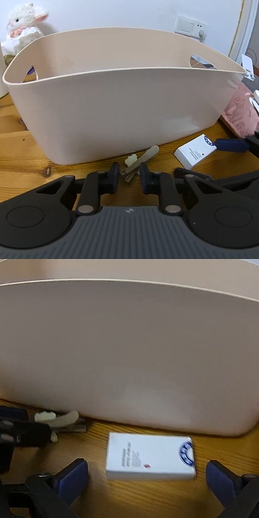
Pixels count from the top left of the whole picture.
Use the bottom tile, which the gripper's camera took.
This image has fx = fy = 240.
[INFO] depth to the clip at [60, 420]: 0.165 m
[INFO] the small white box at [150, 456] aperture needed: 0.031 m
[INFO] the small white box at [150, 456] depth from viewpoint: 0.153 m
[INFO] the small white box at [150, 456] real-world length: 0.059 m
